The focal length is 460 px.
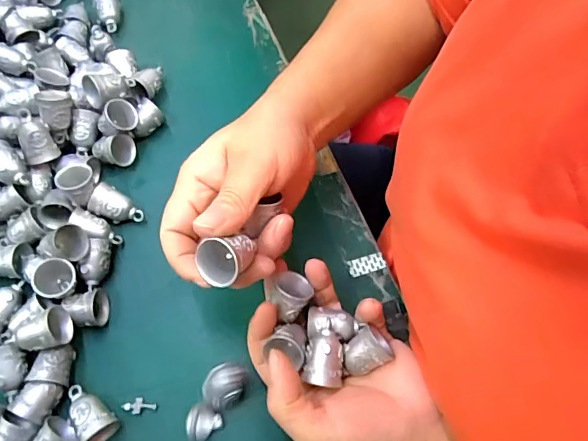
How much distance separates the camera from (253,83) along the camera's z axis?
16.69 inches

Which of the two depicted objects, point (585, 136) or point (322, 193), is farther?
point (322, 193)

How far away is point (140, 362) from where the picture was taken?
30.7cm

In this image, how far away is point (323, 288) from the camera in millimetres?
291

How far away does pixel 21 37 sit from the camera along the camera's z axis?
380 mm

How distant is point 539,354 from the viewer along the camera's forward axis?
7.29 inches

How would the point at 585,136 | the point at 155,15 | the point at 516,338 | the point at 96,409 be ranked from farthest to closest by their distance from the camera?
the point at 155,15
the point at 96,409
the point at 516,338
the point at 585,136

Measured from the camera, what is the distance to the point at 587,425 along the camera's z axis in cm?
16.4

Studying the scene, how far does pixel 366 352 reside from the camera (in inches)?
10.45

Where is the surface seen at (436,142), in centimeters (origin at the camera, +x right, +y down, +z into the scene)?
(7.7, -4.2, 24.9)

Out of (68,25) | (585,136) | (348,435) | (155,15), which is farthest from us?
(155,15)

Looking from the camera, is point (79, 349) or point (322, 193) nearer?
point (79, 349)

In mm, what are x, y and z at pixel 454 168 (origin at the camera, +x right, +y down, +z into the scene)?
(83, -27, 238)

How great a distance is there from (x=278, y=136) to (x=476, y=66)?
107 mm

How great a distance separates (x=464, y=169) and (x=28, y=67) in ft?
1.136

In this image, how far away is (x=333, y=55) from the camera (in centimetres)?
30.2

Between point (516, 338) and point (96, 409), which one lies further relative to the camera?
point (96, 409)

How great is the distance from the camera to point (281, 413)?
0.240 metres

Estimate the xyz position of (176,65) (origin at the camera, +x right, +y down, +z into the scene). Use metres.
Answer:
(-0.107, -0.142, 0.421)

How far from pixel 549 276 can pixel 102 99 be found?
0.317 m

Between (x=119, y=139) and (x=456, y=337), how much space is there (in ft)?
0.914

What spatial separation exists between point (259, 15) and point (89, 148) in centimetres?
20.9

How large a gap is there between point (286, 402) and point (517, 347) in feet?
0.382
